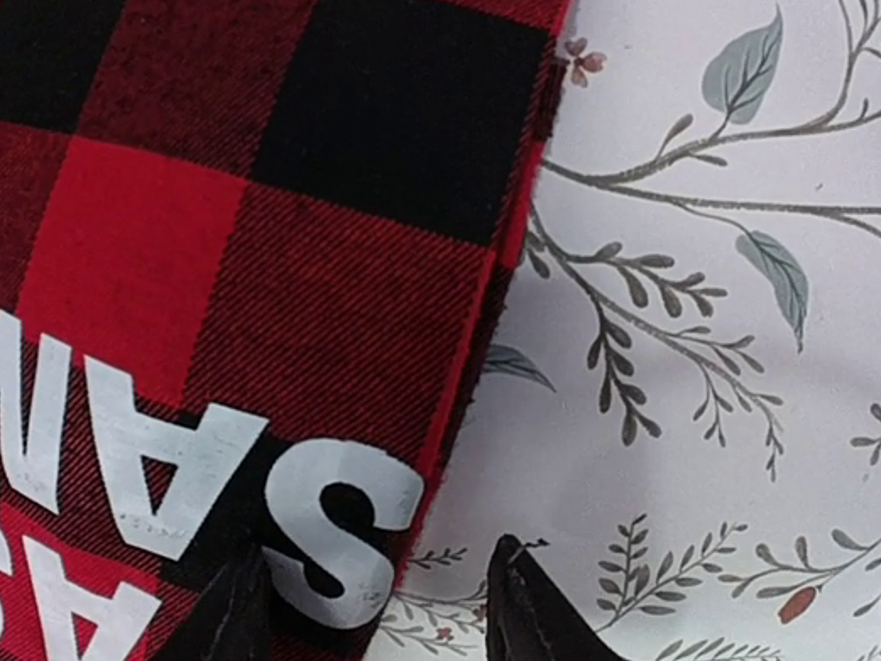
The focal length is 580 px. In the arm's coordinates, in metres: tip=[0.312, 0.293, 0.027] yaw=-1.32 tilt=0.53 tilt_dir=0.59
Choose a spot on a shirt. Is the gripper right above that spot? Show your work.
Shirt: pixel (185, 136)
Where the gripper would land: (377, 563)
Gap right in the picture ≈ -0.028 m
Gap up in the picture ≈ 0.075 m
Picture right, in the arm's axes = (cos(yaw), sin(yaw)) = (cos(-1.32), sin(-1.32)) = (0.248, -0.969)
Picture up, in the arm's axes = (-sin(yaw), cos(yaw)) = (0.969, 0.248)
Move = gap right · picture right + gap up · picture up = -0.028 · (0.248, -0.969) + 0.075 · (0.969, 0.248) = (0.066, 0.046) m
Target = tip + move = (0.312, 0.293) + (0.066, 0.046) = (0.378, 0.339) m
Length of the move = √(0.066² + 0.046²) = 0.080 m
Lined up (within 0.02 m)? 0.080 ≥ 0.02, so no
